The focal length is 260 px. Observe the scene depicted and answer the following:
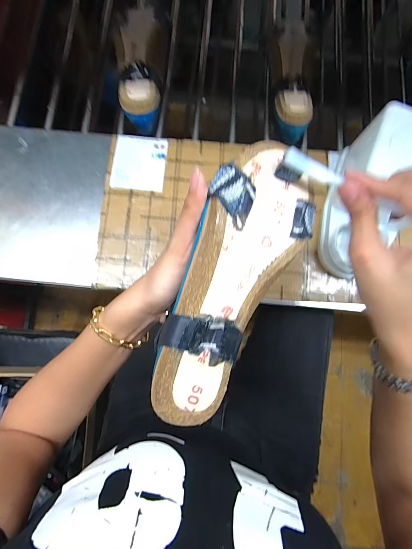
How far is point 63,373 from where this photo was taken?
0.259 meters

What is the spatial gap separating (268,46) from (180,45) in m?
0.510

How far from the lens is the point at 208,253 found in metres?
0.188

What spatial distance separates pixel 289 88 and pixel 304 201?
1.068ft

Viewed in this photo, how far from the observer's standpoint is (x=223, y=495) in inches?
7.82

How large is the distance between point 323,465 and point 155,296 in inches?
46.77

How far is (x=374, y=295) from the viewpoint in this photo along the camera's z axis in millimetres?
198

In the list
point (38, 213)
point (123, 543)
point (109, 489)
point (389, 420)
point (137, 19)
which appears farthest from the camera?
point (137, 19)

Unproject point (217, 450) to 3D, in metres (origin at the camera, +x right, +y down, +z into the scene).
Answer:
(0.011, 0.165, 0.247)

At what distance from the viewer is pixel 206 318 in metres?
0.196

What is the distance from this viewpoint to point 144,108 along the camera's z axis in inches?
16.08

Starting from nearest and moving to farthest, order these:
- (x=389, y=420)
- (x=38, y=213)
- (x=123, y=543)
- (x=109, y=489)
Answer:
(x=123, y=543), (x=109, y=489), (x=389, y=420), (x=38, y=213)

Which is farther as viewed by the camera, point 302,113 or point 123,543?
point 302,113

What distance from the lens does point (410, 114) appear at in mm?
305

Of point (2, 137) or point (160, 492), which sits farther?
point (2, 137)

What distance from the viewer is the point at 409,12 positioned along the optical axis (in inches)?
19.35

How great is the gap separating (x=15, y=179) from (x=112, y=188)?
0.148 metres

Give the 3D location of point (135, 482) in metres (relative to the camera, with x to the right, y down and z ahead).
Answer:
(-0.050, 0.146, 0.186)

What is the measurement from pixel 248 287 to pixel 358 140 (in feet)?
0.985

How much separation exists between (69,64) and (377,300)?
0.630m

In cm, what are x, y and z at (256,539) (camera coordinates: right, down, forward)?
(3.5, 18.3, 18.3)

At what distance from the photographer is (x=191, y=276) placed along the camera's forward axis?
0.635ft

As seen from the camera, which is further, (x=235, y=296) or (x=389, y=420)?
(x=389, y=420)
